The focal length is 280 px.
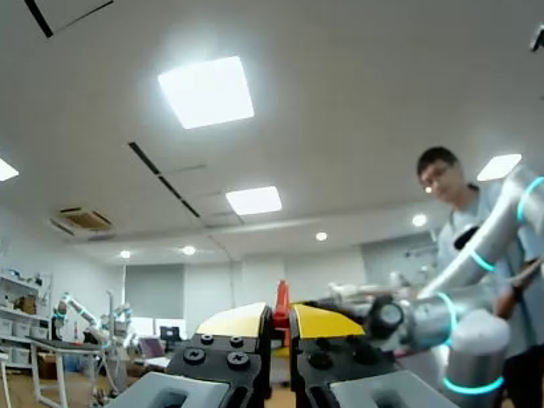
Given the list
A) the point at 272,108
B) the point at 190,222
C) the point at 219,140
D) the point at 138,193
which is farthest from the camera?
the point at 190,222

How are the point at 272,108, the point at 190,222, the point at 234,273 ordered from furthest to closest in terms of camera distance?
the point at 234,273
the point at 190,222
the point at 272,108

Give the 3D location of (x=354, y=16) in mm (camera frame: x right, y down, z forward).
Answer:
(501, -1141, 1391)

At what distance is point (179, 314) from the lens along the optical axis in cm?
520.5

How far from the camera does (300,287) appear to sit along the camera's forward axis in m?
5.089

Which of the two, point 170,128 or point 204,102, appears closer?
point 204,102

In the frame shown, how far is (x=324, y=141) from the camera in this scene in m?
2.568

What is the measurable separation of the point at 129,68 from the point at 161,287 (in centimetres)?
490.0

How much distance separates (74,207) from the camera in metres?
3.280

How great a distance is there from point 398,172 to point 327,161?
3.371ft

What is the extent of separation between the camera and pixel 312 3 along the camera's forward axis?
1.314 metres

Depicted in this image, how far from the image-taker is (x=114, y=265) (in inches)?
215.23

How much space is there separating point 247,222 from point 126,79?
2783mm

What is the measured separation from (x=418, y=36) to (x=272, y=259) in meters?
4.557

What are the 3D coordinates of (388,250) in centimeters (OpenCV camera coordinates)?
(224.1, 93.0, 510.2)

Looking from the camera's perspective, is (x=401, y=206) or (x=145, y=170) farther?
(x=401, y=206)

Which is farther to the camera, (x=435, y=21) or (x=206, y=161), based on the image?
(x=206, y=161)

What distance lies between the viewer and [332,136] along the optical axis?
2499 mm

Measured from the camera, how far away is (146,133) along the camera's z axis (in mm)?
2219

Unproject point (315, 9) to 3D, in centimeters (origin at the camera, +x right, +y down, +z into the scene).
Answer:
(24.5, -113.8, 135.9)

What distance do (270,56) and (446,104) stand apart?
66.90 inches

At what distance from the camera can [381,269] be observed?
4998 mm

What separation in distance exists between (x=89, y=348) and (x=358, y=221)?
13.653ft
